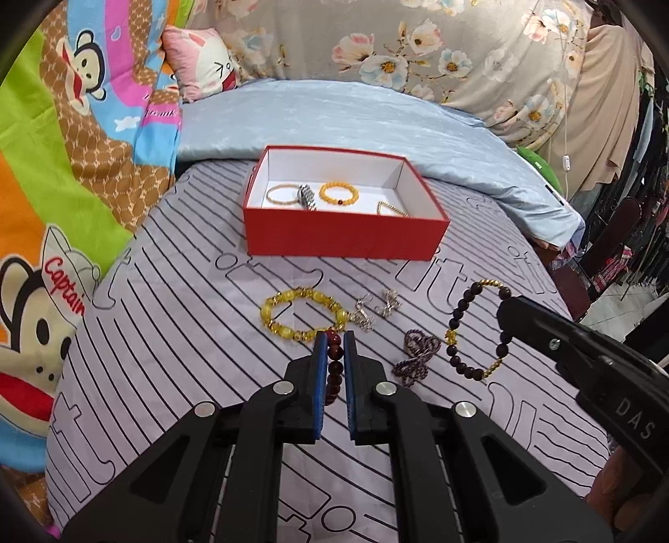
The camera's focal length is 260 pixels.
**Question:** The spot at [164, 244] — depth (m)? Round it.
**Answer:** 0.27

**Question:** How much distance separates the camera from the spot at [222, 368] (m)? Round it.
**Answer:** 0.20

**Question:** Depth of the spot at [366, 454] from the viewer (m)? Round it.
**Answer:** 0.16

**Question:** Camera-to-spot at [355, 128] range (m)? Round it.
**Answer:** 0.56

**Question:** Tell me the distance from the viewpoint to the spot at [448, 168]. [m] Round it.
**Answer:** 0.48

